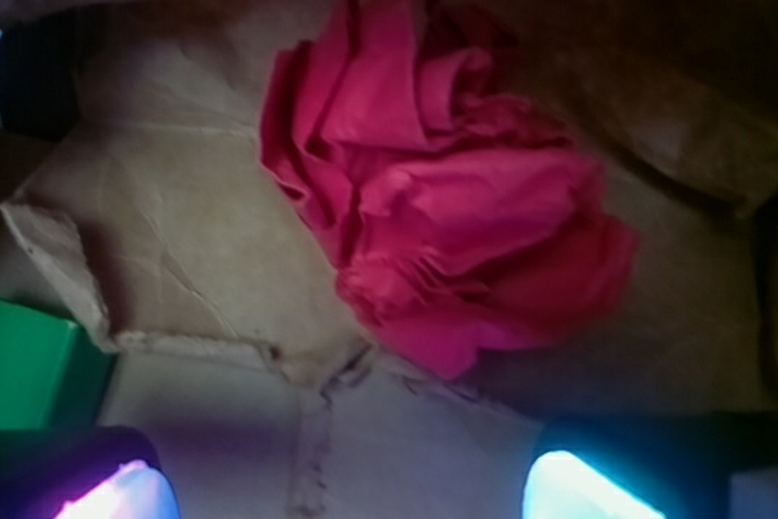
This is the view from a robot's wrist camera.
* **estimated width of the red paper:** 0.038 metres.
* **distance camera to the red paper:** 0.064 metres.
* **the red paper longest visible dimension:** 0.056 metres.
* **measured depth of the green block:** 0.088 metres.
